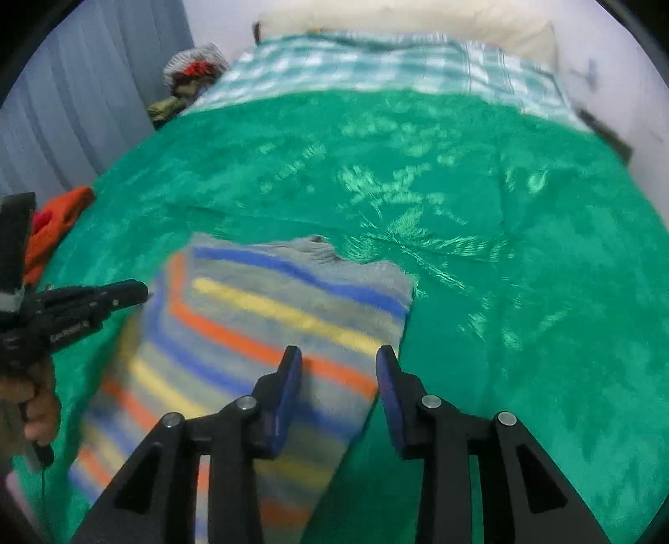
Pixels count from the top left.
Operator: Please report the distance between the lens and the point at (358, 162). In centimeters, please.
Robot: About 25.8 cm
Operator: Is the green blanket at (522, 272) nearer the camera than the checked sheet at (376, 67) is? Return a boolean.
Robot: True
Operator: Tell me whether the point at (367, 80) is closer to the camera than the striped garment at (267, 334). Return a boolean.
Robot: False
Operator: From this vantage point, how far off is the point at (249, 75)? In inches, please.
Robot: About 36.0 in
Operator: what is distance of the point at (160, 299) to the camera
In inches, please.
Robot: About 6.8 in
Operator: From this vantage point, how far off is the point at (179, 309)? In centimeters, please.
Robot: About 16.4 cm
